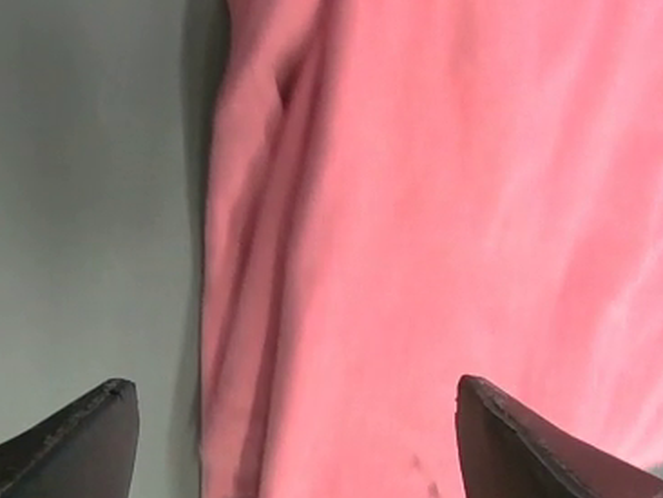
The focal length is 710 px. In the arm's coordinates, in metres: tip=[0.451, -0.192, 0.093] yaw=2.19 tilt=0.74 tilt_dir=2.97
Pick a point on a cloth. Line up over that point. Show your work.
Cloth: pixel (508, 105)
Where the gripper would land: (165, 293)
Gap right in the picture: about 0.100 m
Gap up in the picture: about 0.049 m
Picture right, in the arm's axes = (cos(yaw), sin(yaw)) = (cos(2.19), sin(2.19)) = (-0.580, 0.814)
Picture up, in the arm's axes = (-sin(yaw), cos(yaw)) = (-0.814, -0.580)
Move = gap right * picture right + gap up * picture up = 0.100 * (-0.580, 0.814) + 0.049 * (-0.814, -0.580) = (-0.098, 0.053) m
Target = tip + move = (0.451, -0.192) + (-0.098, 0.053) = (0.353, -0.139) m
Length of the move = sqrt((-0.098)^2 + 0.053^2) = 0.111 m
Already lined up (within 0.02 m)? 0.111 >= 0.02, so no
